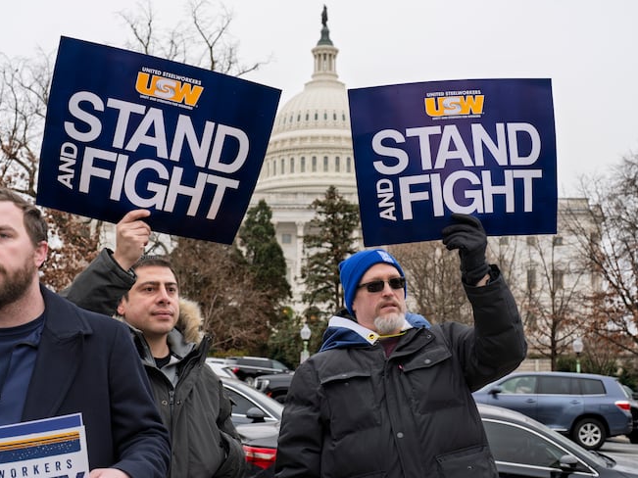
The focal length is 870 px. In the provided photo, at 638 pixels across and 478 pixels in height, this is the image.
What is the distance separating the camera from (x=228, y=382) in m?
11.1

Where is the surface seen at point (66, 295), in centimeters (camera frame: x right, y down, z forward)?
(-109, 24, 373)

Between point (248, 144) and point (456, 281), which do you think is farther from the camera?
point (456, 281)

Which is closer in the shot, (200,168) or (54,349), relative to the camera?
(54,349)

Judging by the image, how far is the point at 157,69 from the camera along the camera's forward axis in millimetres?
4295

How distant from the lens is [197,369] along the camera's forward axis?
4.17 metres

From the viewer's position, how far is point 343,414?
360 cm

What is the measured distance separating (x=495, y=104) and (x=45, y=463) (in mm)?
2861

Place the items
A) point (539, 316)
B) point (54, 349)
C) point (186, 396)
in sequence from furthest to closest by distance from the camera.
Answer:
point (539, 316) → point (186, 396) → point (54, 349)

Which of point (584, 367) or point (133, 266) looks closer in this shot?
point (133, 266)

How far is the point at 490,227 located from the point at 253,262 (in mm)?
60598

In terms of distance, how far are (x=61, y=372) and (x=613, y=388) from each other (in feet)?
56.3

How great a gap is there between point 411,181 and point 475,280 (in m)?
0.95

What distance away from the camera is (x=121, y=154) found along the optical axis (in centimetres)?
421

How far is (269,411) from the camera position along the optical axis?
1037 cm

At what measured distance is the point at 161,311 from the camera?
4.20 metres

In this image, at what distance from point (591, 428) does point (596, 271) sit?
18.2 metres

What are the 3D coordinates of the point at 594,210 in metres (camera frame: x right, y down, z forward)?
(11.76, -1.24, 37.68)

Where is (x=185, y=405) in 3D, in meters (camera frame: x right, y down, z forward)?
(-0.61, 0.76, 3.98)

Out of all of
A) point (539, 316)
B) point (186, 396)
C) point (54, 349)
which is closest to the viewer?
point (54, 349)

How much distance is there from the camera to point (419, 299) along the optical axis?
44538mm

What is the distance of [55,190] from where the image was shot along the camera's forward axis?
424cm

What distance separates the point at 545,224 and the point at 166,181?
194 centimetres
